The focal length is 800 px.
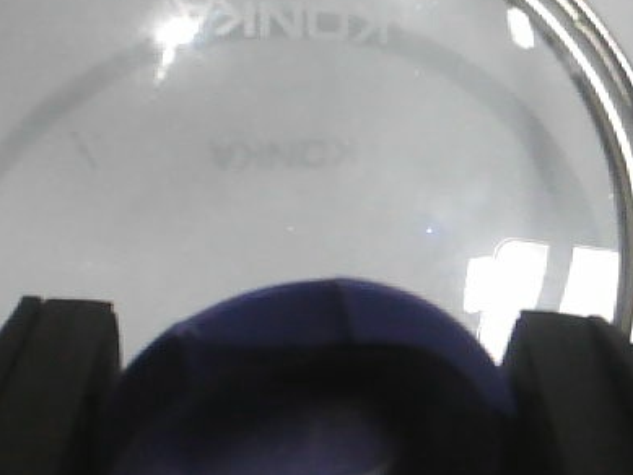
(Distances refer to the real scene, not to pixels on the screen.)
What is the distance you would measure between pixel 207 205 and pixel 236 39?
4.1cm

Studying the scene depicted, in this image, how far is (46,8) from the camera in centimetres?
18.0

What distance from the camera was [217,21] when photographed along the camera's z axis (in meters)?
0.183

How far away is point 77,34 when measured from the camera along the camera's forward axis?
182 millimetres

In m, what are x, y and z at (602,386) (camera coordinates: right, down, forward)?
(0.035, 0.018, 0.102)

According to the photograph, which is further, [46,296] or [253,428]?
[46,296]

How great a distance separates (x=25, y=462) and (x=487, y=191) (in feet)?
0.469

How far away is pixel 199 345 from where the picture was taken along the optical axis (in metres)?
0.098

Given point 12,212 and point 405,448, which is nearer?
point 405,448

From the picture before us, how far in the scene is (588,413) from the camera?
97 mm

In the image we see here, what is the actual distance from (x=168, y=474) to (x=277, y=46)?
113 mm

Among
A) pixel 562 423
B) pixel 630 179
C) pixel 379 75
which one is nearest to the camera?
pixel 562 423

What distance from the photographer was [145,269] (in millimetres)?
201

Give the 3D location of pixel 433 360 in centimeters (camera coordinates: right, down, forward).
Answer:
(1.4, 1.5, 9.9)

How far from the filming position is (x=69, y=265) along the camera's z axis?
19.9 cm

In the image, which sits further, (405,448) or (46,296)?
(46,296)

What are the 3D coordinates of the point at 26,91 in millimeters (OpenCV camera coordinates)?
(-68, -34, 186)

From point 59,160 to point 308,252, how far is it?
2.55 inches

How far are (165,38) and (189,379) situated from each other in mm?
108

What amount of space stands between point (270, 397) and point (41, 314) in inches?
1.26

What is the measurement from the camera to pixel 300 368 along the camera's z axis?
100 mm

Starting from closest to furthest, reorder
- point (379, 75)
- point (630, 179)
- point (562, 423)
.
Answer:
point (562, 423)
point (630, 179)
point (379, 75)

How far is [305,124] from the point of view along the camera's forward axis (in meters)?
0.194
